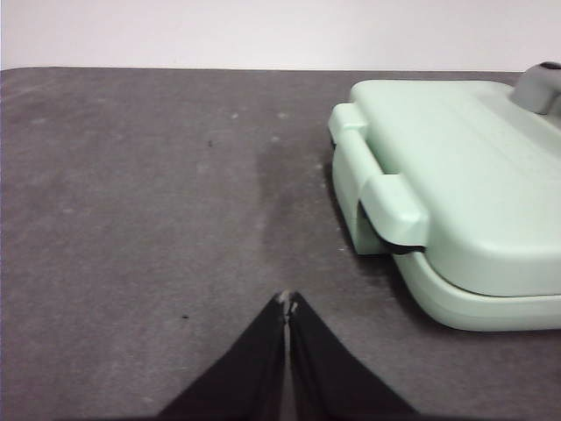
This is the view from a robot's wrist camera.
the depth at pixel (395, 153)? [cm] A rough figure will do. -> 28 cm.
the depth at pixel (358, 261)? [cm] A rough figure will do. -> 31 cm.
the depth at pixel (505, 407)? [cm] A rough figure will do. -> 22 cm.
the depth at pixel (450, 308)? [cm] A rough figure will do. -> 22 cm.
